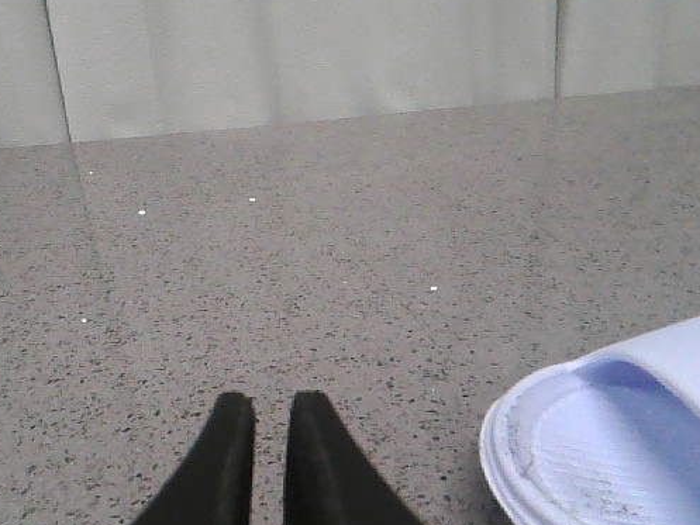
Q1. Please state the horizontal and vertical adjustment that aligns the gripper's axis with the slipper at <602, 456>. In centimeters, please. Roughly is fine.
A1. Right: 9 centimeters / down: 5 centimeters.

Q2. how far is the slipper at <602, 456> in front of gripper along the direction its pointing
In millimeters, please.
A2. 60 millimeters.

